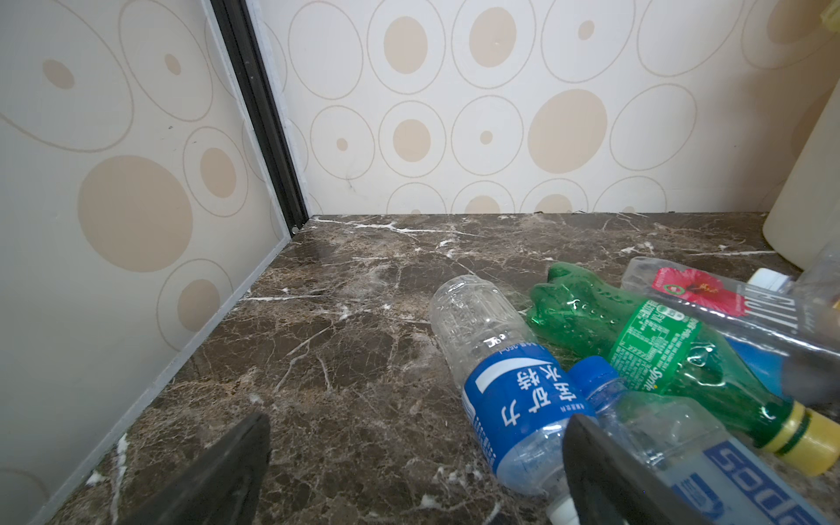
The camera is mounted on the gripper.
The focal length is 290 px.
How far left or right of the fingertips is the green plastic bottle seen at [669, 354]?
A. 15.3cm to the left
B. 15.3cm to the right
B
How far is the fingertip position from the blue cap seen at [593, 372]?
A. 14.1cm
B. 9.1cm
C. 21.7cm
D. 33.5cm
A
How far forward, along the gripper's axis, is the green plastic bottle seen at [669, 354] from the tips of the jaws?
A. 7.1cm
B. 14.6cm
A
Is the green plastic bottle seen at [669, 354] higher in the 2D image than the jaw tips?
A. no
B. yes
B
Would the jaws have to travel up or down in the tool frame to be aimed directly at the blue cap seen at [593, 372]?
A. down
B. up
A
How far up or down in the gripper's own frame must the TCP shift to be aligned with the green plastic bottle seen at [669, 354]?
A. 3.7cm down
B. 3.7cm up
A
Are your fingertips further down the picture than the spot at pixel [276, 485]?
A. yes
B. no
B
